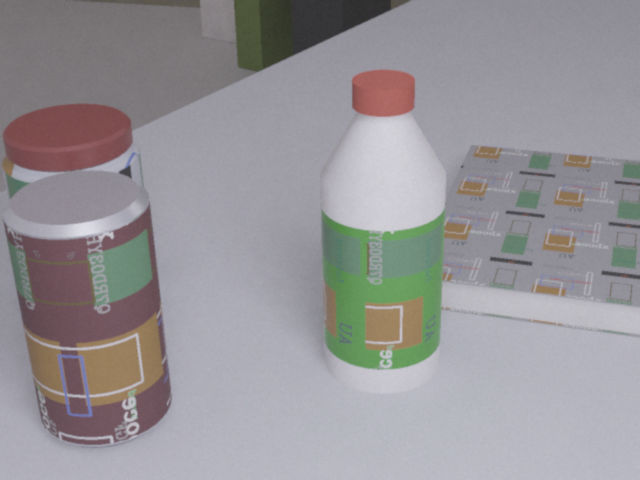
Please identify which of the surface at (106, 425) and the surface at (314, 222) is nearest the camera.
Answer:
surface at (106, 425)
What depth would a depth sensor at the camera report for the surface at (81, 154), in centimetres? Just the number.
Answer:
57.0
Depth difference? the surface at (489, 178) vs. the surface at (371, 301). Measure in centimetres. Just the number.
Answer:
20.9
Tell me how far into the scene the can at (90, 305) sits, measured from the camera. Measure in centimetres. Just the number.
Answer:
45.7
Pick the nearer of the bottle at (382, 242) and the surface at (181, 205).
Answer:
bottle at (382, 242)
